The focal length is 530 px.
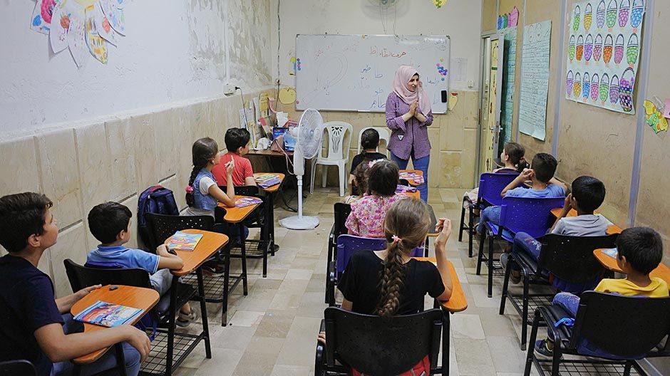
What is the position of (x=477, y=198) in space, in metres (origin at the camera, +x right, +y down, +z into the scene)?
(1.19, 0.09, 4.43)

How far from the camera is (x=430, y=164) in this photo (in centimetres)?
734

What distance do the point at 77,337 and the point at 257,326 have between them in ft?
5.56

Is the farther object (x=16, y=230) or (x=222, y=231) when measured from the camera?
(x=222, y=231)

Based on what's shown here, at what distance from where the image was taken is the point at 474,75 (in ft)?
23.3

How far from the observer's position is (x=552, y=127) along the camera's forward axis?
440cm

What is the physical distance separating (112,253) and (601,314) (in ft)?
7.03

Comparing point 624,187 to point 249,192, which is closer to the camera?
point 624,187

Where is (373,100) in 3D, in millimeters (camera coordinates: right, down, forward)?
(515, -1189, 7188)

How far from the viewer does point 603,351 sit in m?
2.21

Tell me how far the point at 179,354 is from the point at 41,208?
143 cm

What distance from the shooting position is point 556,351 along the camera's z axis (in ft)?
7.49

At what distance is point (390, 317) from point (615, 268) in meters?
1.24

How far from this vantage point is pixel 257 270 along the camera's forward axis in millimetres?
4371

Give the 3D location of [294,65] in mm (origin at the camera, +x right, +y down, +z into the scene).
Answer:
(-549, -1677, 7262)

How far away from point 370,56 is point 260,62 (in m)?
1.48

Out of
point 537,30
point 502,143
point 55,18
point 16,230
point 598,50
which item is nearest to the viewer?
point 16,230

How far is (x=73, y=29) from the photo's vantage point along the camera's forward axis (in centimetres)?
289

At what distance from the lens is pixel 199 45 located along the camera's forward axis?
469 centimetres

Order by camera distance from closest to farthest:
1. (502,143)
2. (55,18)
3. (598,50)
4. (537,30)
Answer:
(55,18) → (598,50) → (537,30) → (502,143)

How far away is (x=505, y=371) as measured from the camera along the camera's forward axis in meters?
2.89

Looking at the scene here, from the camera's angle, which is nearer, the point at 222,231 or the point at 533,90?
the point at 222,231

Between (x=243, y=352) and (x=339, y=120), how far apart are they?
15.1 ft
